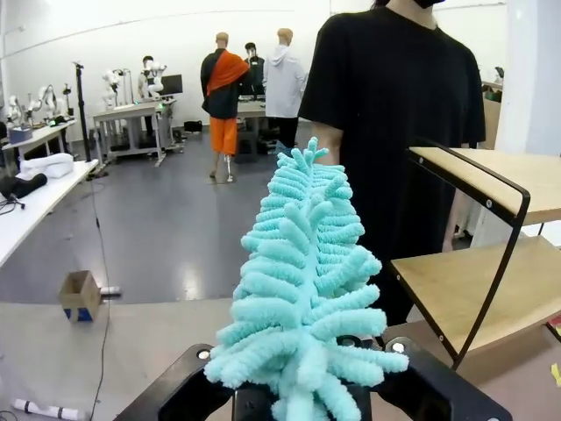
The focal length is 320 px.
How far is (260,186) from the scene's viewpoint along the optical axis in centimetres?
342.3

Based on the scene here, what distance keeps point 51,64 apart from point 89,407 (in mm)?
6174

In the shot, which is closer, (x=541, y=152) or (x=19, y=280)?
(x=541, y=152)

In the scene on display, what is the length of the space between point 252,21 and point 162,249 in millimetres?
4587

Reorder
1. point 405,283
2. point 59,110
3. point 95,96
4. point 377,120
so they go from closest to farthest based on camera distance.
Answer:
point 405,283 < point 377,120 < point 59,110 < point 95,96

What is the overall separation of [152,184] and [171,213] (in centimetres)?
89.8

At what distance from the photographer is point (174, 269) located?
7.002ft

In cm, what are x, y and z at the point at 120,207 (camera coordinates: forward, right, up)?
(303.7, -169.6, 8.5)

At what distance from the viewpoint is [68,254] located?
2.240 metres

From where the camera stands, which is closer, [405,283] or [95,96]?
[405,283]

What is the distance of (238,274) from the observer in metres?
2.099

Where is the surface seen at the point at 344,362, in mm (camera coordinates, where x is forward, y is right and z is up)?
(86, 18, -43)

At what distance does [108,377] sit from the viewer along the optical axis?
4.247 feet

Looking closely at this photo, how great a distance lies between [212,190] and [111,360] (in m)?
2.224

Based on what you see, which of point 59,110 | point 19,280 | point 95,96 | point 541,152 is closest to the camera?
point 541,152

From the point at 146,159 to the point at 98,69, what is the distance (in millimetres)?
2311

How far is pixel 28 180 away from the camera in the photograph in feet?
4.049

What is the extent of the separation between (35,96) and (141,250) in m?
5.115

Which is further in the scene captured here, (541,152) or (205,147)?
(205,147)

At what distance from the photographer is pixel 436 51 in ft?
1.975

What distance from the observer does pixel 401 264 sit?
456 millimetres

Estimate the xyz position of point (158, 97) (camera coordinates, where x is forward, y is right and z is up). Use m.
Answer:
(4.347, -1.884, 1.787)

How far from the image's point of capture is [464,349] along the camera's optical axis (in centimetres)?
28.9
